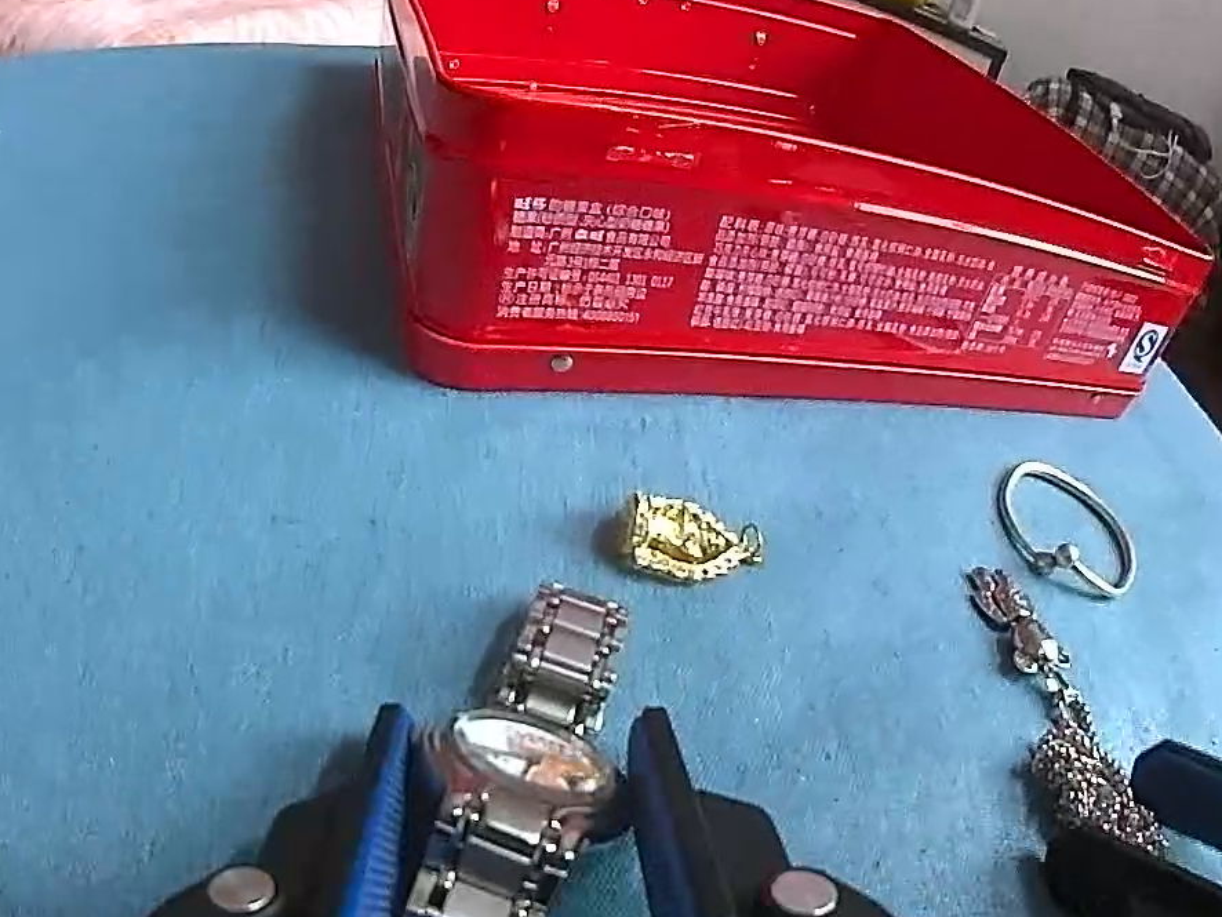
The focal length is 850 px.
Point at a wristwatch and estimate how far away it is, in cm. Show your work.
Position in the image: (528, 781)
Endpoints: (434, 768), (614, 795)
Size in pixels = sqrt((614 - 434)**2 + (795 - 768)**2) = 182 px
Physical size ~ 2.4 cm
Distance = focal length * physical size / size in pixels = 850 * 2.4 / 182 = 11.2 cm
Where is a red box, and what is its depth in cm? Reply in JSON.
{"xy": [651, 177], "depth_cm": 15.5}
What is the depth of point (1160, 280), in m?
0.193
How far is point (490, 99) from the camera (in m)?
0.140
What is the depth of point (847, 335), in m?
0.192
